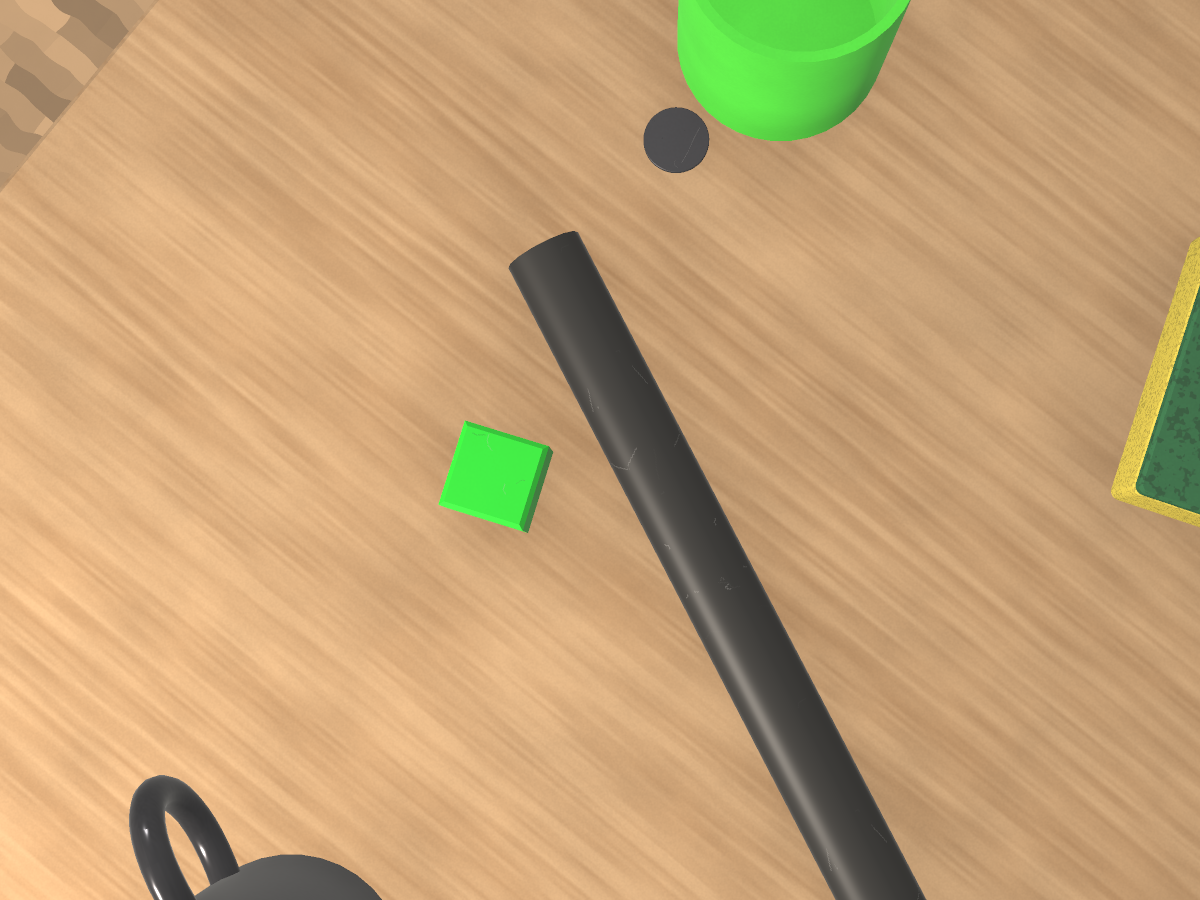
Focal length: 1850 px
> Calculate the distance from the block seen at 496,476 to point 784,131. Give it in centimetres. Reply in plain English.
approx 14.4 cm
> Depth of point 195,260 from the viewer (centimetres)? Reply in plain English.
The camera is 60.6 cm from point 195,260.
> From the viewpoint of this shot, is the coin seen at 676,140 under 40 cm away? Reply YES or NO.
NO
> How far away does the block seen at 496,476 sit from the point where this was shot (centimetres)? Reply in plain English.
That's 57.0 cm.
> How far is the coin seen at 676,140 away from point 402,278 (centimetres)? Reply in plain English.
About 10.0 cm.
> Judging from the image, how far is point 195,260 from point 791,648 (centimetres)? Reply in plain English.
23.1 cm
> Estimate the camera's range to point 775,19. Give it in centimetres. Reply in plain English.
Depth: 60.2 cm.
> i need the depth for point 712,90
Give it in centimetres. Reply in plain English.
57.6 cm, roughly.
